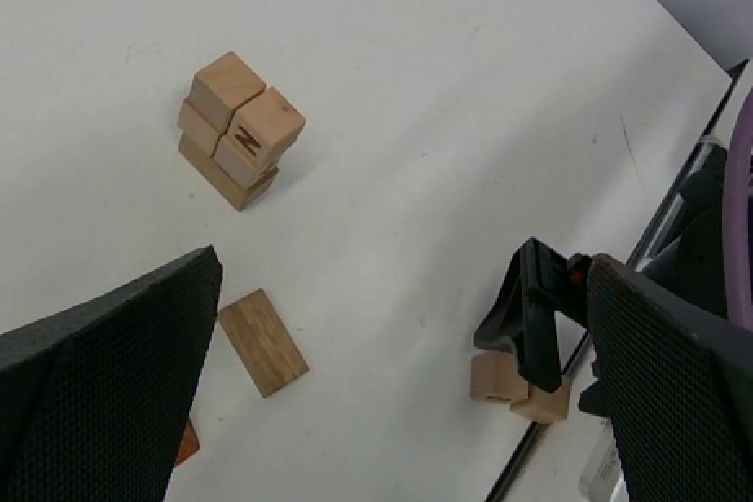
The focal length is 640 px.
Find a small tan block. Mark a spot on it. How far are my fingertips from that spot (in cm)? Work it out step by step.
Where the fingertips would meet: pixel (399, 260), depth ≈ 14.9 cm
Small tan block: pixel (225, 83), depth ≈ 36.4 cm
Ahead = object depth - fingertip depth = 36.4 - 14.9 = 21.5 cm
Right of the fingertips ≈ -10.8 cm
Down from the fingertips ≈ -7.5 cm
Distance = √(ahead² + right² + down²) = √(21.5² + (-10.8)² + (-7.5)²) = 25.2 cm
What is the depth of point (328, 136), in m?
0.486
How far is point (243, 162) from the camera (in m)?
0.385
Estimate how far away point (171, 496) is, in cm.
34.4
